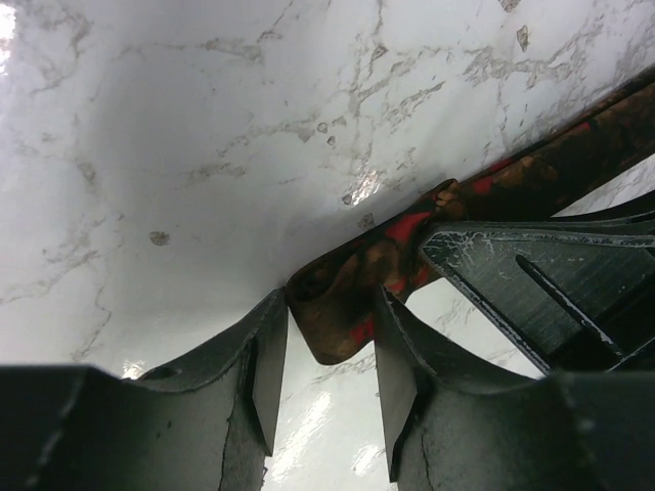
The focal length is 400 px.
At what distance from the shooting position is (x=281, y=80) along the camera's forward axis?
116mm

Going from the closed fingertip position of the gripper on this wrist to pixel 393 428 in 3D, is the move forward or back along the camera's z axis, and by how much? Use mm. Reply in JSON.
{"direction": "back", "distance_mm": 51}

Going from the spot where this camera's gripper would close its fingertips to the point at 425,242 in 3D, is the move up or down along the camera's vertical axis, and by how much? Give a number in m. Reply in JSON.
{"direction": "up", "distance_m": 0.020}

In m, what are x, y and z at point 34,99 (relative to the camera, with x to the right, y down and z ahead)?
(-0.070, -0.034, 0.092)

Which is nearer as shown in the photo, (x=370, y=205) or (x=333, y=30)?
(x=333, y=30)

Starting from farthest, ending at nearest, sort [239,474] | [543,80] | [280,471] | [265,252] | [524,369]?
1. [524,369]
2. [280,471]
3. [543,80]
4. [265,252]
5. [239,474]

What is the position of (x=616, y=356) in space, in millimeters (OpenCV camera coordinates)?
(99, 38, 139)

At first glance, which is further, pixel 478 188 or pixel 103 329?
pixel 478 188

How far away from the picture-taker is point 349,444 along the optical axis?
0.726 ft

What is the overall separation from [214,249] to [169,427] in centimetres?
8.6

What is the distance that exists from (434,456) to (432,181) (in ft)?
0.377

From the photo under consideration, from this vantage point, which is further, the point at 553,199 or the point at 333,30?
the point at 553,199

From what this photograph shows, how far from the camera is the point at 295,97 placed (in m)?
0.120

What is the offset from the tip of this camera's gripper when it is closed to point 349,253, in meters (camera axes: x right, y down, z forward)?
(0.008, -0.016, 0.001)

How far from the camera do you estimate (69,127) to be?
98 mm

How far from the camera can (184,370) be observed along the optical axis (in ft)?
0.246

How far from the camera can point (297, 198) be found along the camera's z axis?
136 millimetres

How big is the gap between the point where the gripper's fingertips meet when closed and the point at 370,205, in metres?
0.038

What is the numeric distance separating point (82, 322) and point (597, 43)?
22.1 cm

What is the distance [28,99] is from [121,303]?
0.061m

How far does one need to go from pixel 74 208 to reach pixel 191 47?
53 mm

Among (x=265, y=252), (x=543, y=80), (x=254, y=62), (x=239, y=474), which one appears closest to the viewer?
(x=239, y=474)

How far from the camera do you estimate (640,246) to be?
133mm

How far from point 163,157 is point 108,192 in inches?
0.69

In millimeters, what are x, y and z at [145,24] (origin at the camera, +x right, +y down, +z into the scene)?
(-45, -54, 95)

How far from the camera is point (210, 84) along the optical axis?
108 mm

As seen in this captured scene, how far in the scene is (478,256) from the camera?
148 millimetres
